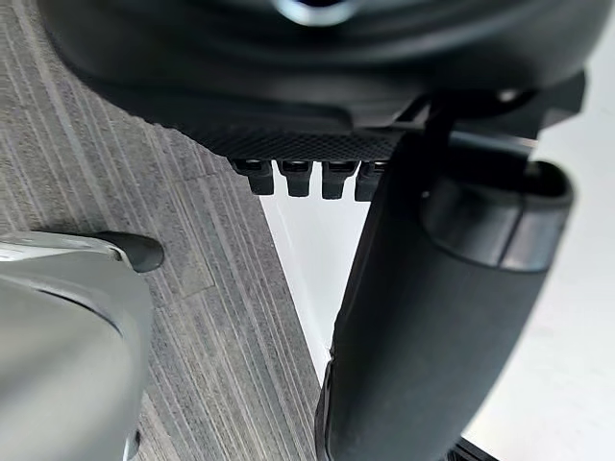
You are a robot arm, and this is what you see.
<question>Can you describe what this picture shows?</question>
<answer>A close, tilted view of black equipment with a thick rounded black part at the right, a shiny silver-grey object at the lower left, a grey striped floor and a white surface behind.</answer>
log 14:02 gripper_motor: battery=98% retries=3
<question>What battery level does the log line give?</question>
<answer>98%</answer>
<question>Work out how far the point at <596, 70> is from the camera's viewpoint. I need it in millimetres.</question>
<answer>139mm</answer>
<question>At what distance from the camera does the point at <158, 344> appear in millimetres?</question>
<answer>530mm</answer>
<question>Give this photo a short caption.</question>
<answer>Tilted view past black equipment</answer>
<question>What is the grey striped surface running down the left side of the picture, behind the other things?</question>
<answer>The floor</answer>
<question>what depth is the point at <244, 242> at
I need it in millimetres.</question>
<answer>599mm</answer>
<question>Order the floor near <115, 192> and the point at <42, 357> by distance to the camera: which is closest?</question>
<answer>The point at <42, 357></answer>
